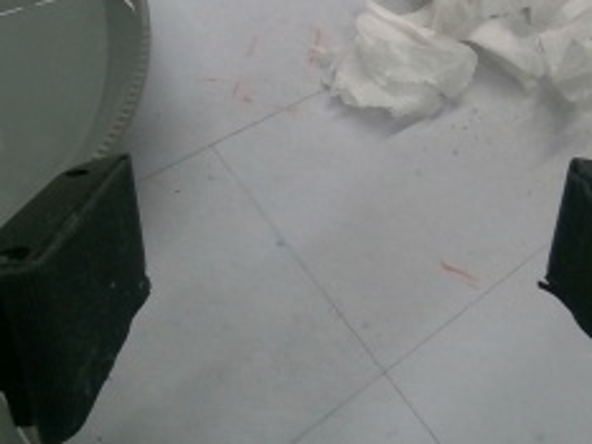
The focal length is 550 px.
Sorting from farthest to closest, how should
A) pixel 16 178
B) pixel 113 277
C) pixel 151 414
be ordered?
pixel 16 178 → pixel 151 414 → pixel 113 277

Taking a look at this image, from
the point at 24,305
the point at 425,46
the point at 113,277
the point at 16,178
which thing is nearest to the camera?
the point at 24,305

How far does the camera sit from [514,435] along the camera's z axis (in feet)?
0.489

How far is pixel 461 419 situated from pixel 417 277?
0.142 ft

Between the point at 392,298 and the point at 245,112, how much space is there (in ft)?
0.266

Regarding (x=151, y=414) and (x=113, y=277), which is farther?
(x=151, y=414)

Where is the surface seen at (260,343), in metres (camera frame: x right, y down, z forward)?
(-0.010, 0.034, 0.154)

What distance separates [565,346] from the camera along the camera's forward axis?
0.534 ft

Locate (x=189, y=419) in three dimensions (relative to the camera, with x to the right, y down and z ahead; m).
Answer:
(-0.028, 0.052, 0.143)

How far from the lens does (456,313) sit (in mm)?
164

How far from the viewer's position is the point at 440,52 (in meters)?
0.196

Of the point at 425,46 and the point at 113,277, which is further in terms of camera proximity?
the point at 425,46

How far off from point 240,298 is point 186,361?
0.92 inches

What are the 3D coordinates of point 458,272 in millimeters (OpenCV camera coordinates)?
(51, 16, 171)

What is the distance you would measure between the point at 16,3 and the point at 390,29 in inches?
5.35

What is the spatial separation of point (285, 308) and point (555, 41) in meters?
0.145

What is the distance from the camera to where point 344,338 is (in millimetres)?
157

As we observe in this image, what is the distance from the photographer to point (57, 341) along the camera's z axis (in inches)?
2.95

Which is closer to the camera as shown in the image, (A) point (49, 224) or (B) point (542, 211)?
(A) point (49, 224)

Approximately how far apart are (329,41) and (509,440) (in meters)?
0.152

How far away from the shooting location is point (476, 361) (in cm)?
15.8

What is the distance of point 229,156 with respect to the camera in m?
0.183

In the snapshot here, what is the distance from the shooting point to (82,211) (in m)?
0.085
